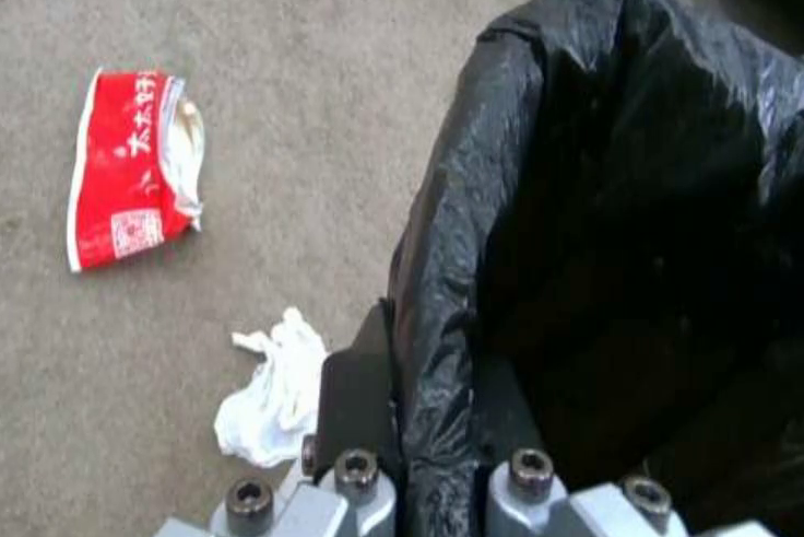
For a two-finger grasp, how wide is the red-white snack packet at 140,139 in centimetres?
roughly 9.7 cm
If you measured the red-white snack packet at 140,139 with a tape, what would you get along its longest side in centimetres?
roughly 14.4 cm
